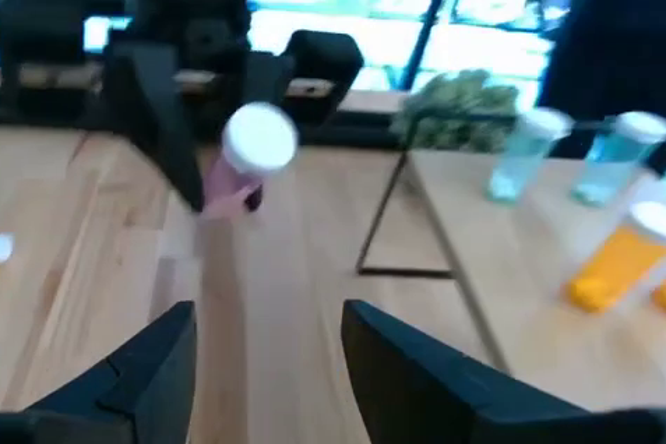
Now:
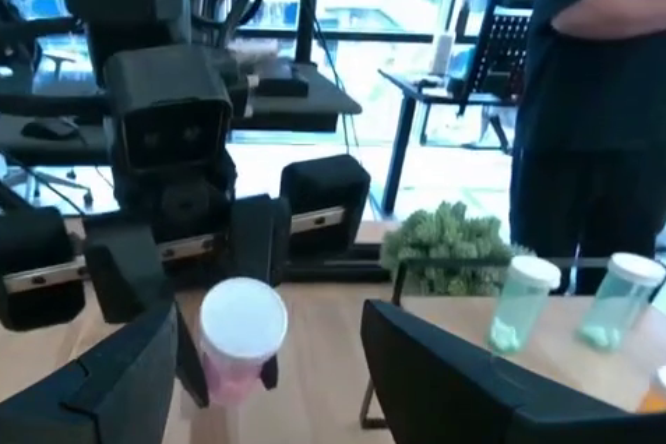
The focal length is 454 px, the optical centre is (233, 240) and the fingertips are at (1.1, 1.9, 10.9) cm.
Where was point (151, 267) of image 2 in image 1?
[170, 86]
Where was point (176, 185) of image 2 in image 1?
[199, 18]
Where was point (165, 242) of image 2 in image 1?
[185, 69]
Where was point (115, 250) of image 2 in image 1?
[138, 62]
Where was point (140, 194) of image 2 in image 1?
[162, 21]
